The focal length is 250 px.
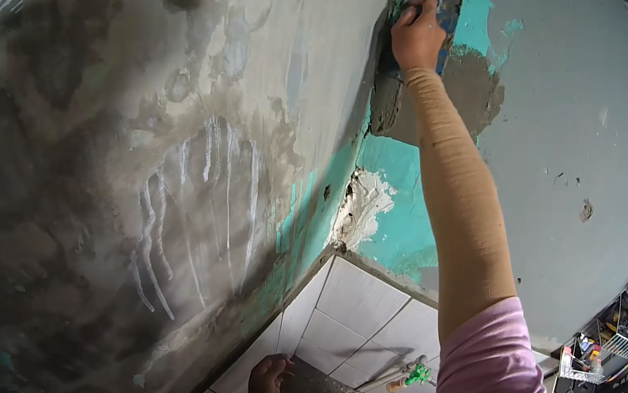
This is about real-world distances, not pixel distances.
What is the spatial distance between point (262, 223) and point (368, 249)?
1.372 ft

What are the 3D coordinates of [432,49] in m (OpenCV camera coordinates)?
(0.171, -0.205, 0.281)

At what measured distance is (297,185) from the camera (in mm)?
334

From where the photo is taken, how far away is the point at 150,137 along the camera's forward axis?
0.119 metres

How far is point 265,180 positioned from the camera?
256 mm

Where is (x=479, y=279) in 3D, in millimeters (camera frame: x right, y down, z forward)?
(155, 79, 188)

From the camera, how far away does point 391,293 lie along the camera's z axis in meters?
0.656

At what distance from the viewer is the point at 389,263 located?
2.051ft

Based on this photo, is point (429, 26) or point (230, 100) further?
point (429, 26)

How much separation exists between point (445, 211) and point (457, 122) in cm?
11.3

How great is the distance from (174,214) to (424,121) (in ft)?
0.949

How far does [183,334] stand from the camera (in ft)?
0.766

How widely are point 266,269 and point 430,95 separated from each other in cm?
33.7

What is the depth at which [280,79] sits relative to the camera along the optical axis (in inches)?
7.87

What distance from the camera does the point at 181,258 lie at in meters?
0.189

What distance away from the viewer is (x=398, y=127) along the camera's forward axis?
44.7 cm

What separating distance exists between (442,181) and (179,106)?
25.8cm

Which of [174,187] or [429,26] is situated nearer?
[174,187]

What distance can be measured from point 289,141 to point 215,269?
158 millimetres

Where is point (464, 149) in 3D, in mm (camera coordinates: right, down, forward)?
(175, -51, 249)
